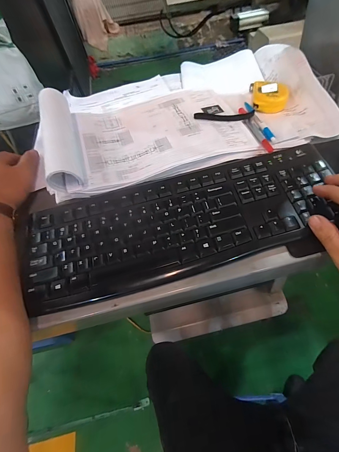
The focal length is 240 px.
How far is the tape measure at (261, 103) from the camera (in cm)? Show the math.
Endpoints: (193, 114), (289, 92)
Actual size ≈ 17.8 cm
Size in pixels = sqrt((289 - 193)^2 + (114 - 92)^2) = 98 px
Depth = focal length * actual size / size in pixels = 240 * 17.8 / 98 = 43.6 cm
